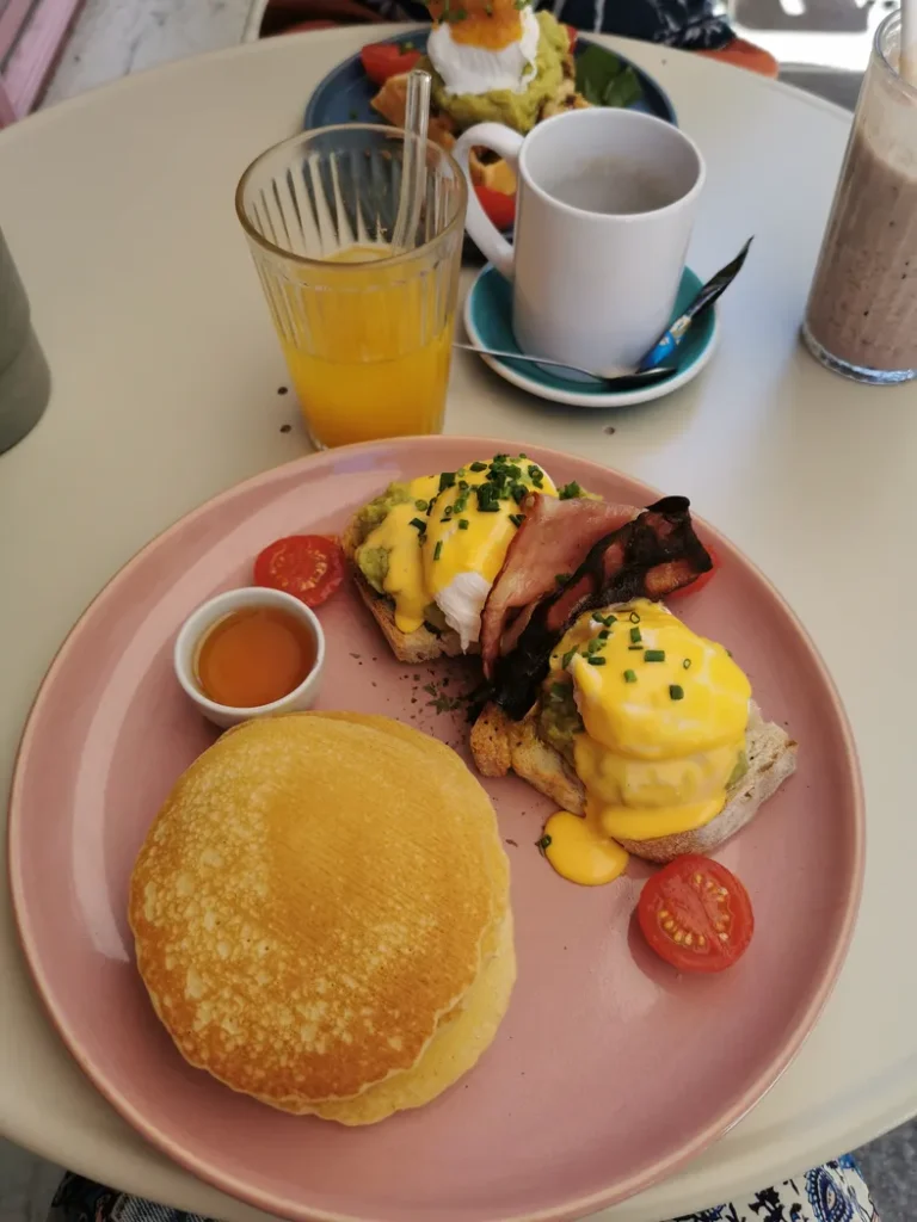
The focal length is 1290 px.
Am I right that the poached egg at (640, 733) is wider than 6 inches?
no

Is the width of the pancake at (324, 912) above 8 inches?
no

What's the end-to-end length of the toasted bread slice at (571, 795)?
3.8 inches

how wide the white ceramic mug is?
3.3 inches

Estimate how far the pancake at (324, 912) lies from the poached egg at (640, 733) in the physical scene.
4.2 inches

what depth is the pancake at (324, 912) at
14.0 inches

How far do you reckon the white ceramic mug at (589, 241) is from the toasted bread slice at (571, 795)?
7.9 inches

